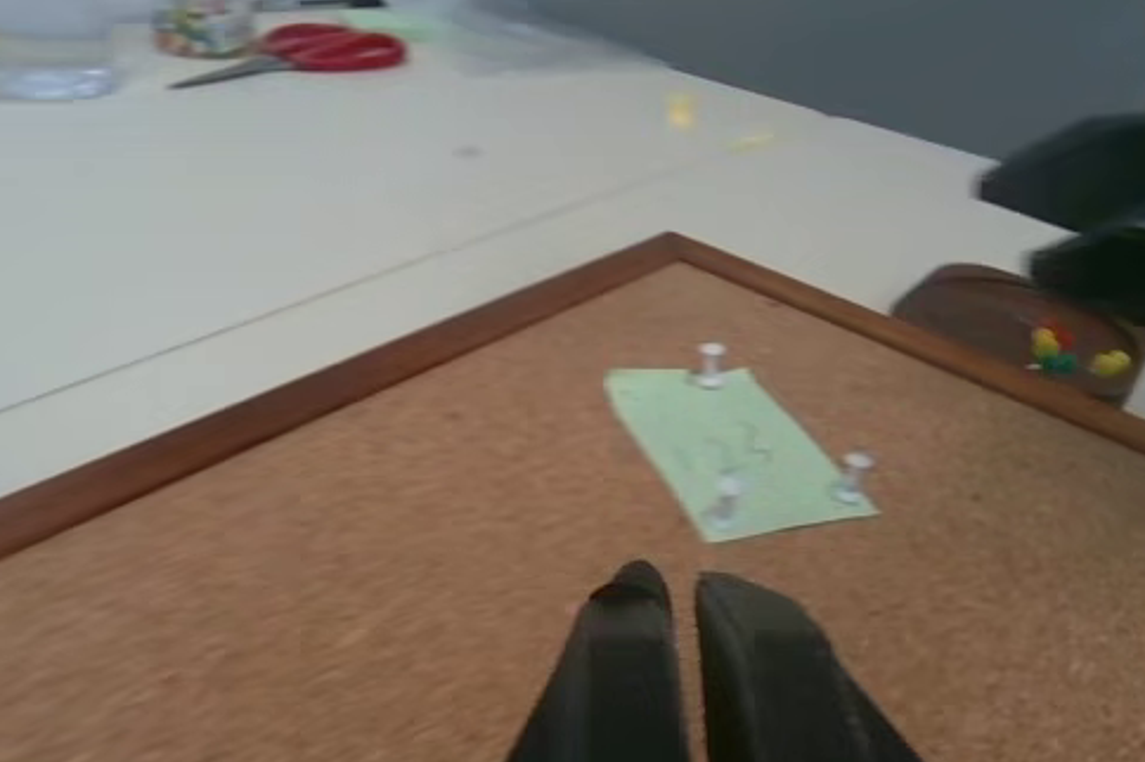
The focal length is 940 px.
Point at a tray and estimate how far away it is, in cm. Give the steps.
Pixel: (1018, 339)
Endpoints: (920, 281), (1139, 376)
Apparent size = √((1139 - 920)² + (376 - 281)²) = 239 px
Physical size ≈ 9.0 cm
Depth = focal length · physical size / apparent size = 940 · 9.0 / 239 = 35.4 cm
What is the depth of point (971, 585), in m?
0.222
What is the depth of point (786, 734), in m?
0.068
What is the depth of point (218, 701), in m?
0.173
